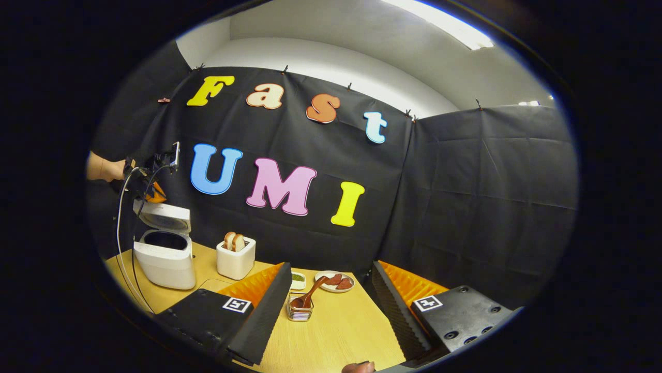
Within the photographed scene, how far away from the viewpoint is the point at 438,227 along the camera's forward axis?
0.799m

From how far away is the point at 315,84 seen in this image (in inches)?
38.27

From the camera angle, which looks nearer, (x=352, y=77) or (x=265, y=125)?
(x=265, y=125)

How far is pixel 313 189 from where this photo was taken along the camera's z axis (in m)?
0.953

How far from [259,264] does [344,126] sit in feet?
3.494

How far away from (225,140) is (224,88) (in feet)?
1.454

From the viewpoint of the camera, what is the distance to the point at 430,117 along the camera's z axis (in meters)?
1.085

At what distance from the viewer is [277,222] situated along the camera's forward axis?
0.890 meters

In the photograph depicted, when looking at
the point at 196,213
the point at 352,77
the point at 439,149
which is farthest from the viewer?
the point at 352,77

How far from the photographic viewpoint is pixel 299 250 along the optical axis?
0.914 metres

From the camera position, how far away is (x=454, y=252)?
0.649m

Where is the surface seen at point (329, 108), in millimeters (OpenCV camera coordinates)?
(-22, -622, 1001)

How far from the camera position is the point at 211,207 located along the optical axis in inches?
30.64

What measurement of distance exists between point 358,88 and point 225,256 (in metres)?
1.593

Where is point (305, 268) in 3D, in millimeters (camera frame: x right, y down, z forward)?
(-167, 550, 917)

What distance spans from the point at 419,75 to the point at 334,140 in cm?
196.0

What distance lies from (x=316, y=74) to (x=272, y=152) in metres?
0.849

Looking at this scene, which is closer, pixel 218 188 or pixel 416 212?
pixel 218 188

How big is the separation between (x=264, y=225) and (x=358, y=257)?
648 millimetres

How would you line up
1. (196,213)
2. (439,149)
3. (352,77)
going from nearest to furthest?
1. (196,213)
2. (439,149)
3. (352,77)

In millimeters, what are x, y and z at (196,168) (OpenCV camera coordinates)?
(-797, -146, 722)

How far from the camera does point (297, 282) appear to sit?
61.5 centimetres
